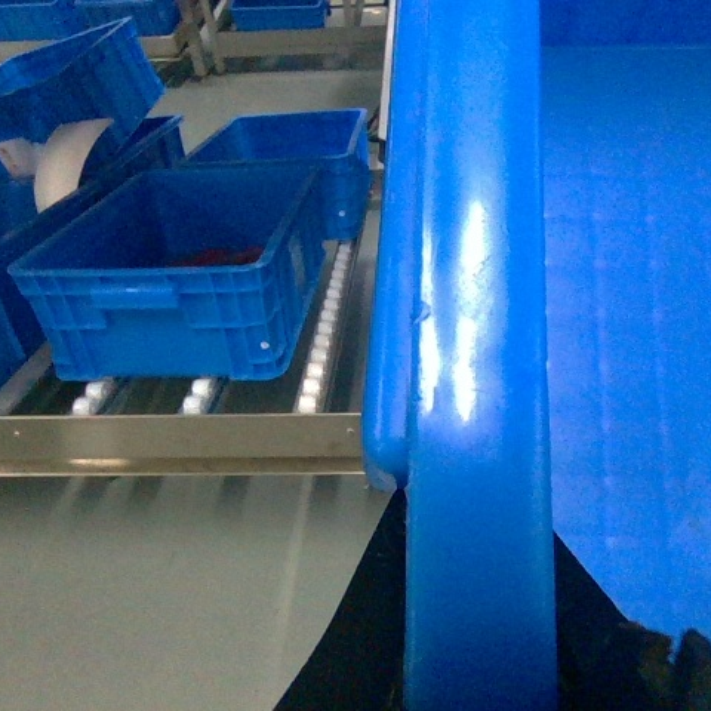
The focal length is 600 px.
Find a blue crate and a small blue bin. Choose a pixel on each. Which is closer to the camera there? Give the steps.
Blue crate: at (91, 74), depth ~ 99.5 cm
Small blue bin: at (120, 311), depth ~ 74.2 cm
Compare the depths: 74.2 < 99.5
Closer to the camera: small blue bin
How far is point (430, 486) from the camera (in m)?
0.07
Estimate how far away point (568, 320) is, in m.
0.24
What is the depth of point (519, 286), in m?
0.07
